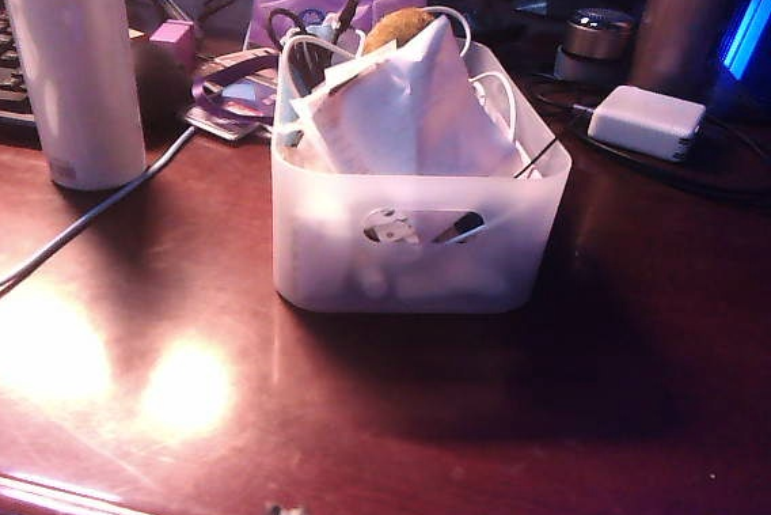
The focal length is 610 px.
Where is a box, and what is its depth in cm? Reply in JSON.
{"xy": [331, 268], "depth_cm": 31.5}
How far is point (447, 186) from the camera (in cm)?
29.0
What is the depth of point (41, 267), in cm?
35.1
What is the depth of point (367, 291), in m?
0.33
